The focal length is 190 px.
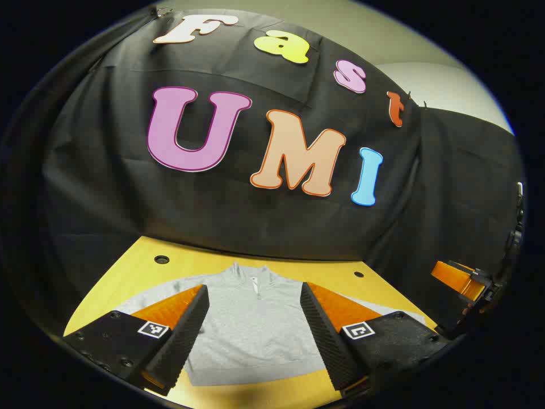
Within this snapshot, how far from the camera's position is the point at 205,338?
264 mm

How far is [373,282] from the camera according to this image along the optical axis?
0.64 m

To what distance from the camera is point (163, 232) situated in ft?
1.92

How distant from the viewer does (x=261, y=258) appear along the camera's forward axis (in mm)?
682

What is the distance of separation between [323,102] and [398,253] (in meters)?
0.92

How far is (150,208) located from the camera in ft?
1.76

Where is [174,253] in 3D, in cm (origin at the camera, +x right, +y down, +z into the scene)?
(-34.3, 19.4, 55.3)

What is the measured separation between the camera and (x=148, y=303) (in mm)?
303

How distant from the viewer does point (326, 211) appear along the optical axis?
2.241 feet

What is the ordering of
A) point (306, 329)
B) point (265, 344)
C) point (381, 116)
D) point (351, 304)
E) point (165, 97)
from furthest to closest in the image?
point (381, 116), point (165, 97), point (306, 329), point (265, 344), point (351, 304)

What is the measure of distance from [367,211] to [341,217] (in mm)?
146

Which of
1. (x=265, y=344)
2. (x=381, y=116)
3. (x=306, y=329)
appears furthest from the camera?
(x=381, y=116)

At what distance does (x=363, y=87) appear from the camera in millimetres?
544

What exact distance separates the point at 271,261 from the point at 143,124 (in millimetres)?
728

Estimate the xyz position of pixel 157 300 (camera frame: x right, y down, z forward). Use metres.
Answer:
(-0.281, 0.272, 0.326)

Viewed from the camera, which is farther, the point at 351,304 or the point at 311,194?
the point at 311,194

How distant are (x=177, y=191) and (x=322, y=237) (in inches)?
22.93

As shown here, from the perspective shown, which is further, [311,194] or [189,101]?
[311,194]

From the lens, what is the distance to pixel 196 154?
19.83 inches

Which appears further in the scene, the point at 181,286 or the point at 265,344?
the point at 181,286

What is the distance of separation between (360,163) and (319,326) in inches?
28.23

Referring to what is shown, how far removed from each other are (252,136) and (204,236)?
424 millimetres

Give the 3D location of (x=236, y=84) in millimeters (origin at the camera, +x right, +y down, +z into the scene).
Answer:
(-104, -436, 451)
